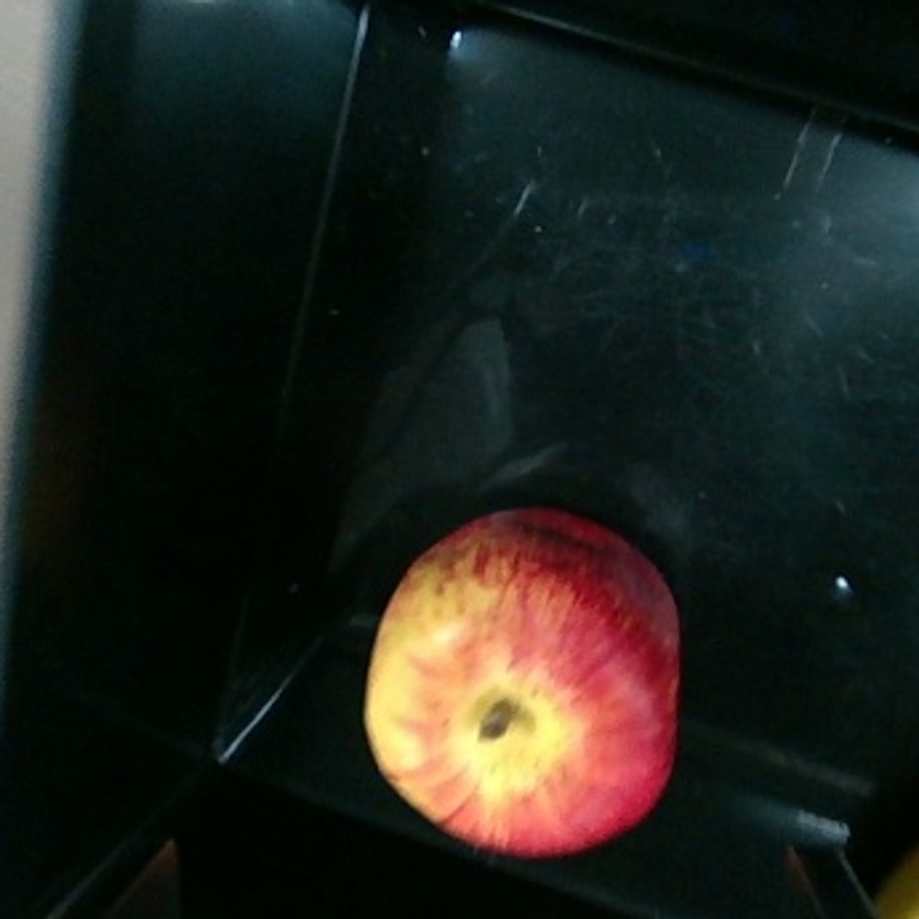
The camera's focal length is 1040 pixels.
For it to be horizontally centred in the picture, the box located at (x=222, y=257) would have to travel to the right.
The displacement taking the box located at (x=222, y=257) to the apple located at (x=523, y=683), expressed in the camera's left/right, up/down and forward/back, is 0.063 m right, 0.087 m down and 0.011 m back.
